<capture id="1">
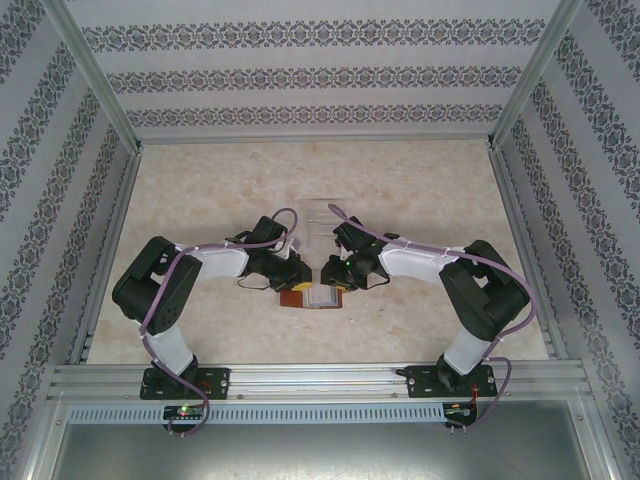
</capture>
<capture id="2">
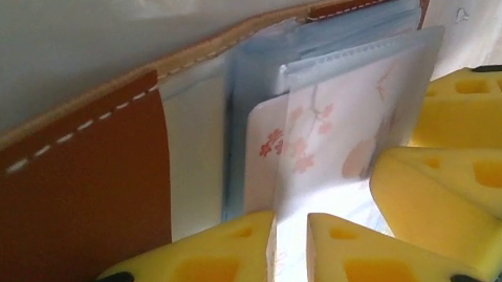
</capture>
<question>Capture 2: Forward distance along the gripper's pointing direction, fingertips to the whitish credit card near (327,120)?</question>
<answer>0.9cm.</answer>
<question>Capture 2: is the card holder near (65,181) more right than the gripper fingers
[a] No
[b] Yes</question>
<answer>a</answer>
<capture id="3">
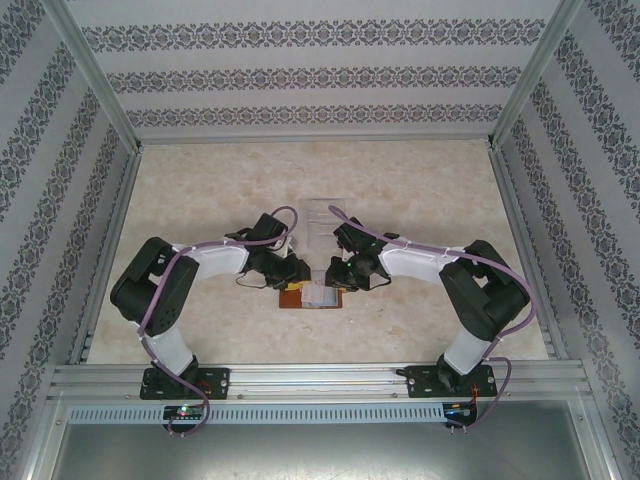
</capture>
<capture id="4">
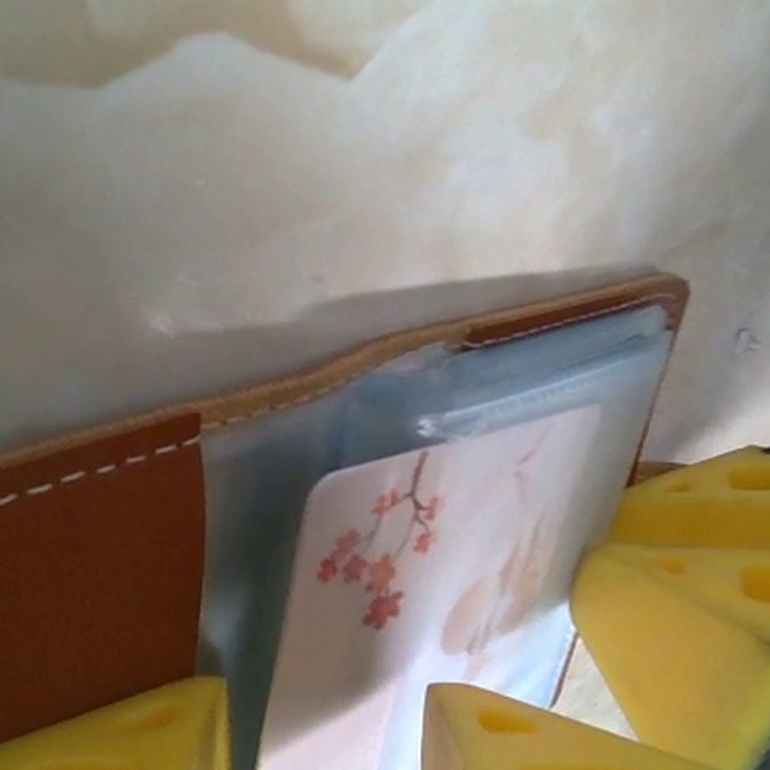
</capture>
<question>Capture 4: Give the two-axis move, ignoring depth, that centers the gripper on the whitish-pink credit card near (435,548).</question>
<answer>1.3cm right, then 1.7cm up.</answer>
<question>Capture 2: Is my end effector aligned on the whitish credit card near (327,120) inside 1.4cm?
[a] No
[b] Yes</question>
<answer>a</answer>
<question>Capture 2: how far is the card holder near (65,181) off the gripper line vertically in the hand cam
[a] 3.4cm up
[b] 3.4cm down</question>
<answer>a</answer>
